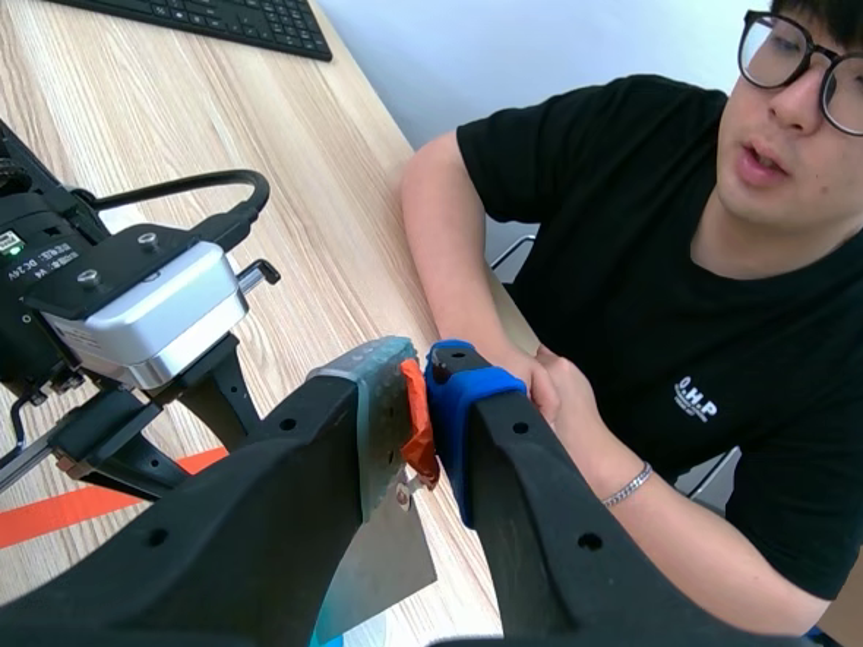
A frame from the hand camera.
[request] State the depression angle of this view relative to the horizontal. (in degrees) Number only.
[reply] 43
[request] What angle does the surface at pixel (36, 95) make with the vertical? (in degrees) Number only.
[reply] 90
